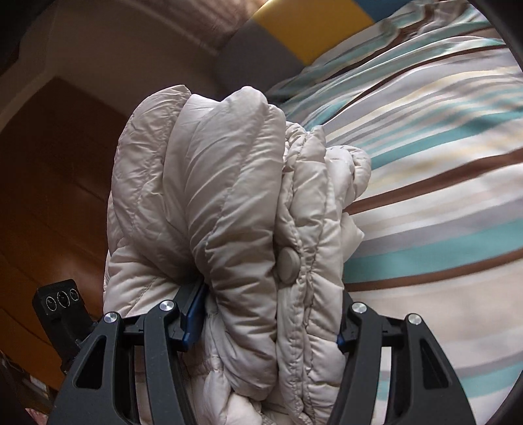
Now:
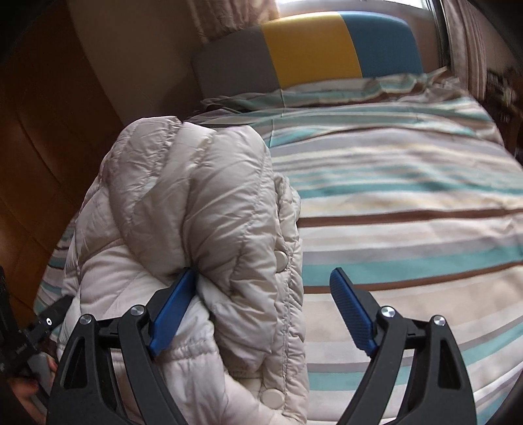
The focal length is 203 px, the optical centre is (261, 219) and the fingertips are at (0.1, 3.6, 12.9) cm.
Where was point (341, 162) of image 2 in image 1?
[372, 130]
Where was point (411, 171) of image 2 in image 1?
[448, 114]
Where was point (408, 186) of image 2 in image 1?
[448, 134]
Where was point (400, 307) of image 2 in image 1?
[439, 305]
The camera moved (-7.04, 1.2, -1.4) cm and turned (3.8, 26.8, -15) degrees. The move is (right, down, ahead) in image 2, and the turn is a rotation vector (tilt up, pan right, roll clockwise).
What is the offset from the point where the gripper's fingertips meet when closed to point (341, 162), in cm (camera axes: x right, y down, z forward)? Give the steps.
Match in image 1: (372, 130)
Lens distortion: too large to triangulate
Depth ≈ 28.8 cm
Right of the camera ≈ 12.4 cm
Down from the camera ≈ -8.7 cm
From the fingertips = (right, down, depth) - fingertips = (12.4, -8.7, 28.8) - (0.1, 3.6, 12.9) = (12.3, -12.3, 15.9) cm
Between the fingers? no
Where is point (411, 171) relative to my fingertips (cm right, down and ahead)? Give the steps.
Match in image 1: (448, 114)
Lens distortion: too large to triangulate
Depth ≈ 23.1 cm
Right of the camera ≈ 22.1 cm
Down from the camera ≈ -6.9 cm
From the fingertips = (right, down, depth) - fingertips = (22.1, -6.9, 23.1) - (0.1, 3.6, 12.9) = (22.0, -10.5, 10.2) cm
Between the fingers? no
